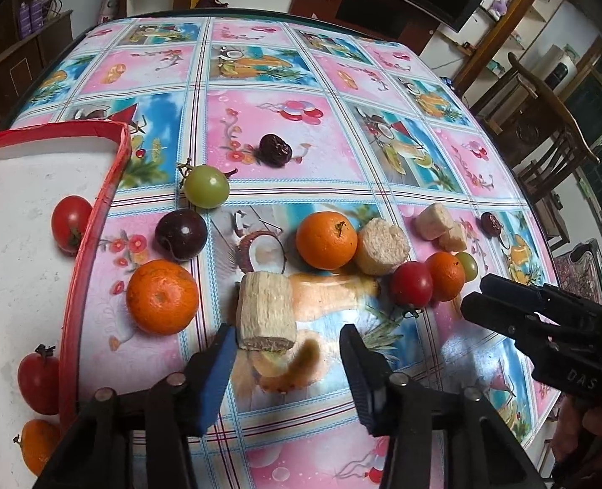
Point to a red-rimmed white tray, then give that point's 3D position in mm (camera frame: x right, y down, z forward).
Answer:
(95, 226), at (-110, -12, 107)

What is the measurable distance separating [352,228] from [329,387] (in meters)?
0.09

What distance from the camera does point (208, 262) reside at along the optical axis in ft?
0.46

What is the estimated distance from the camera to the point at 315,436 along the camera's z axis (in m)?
0.11

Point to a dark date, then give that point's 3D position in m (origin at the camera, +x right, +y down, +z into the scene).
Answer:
(275, 150), at (-0.017, -0.067, 0.175)

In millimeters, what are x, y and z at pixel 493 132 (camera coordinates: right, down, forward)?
(1395, -834, 1358)

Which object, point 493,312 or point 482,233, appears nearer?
point 493,312

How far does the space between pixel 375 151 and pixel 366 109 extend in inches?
3.11

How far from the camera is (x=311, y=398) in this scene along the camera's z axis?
0.12 metres

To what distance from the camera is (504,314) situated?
11.1 cm

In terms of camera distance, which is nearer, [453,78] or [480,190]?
[480,190]

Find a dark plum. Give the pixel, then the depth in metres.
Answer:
[181,235], 0.121 metres

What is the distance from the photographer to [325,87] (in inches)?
10.46

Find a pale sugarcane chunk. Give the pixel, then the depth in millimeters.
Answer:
[266,310], 113 millimeters

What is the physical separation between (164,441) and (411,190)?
244mm

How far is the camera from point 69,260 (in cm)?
10.7

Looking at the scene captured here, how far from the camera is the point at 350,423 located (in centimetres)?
12.0

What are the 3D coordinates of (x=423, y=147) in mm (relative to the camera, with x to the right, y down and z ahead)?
(147, -118, 271)

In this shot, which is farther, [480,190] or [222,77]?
[480,190]

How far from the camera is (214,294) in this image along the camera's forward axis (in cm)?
13.2

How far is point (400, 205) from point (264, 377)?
169 millimetres

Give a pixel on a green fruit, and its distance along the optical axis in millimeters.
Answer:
(206,186), 137 millimeters
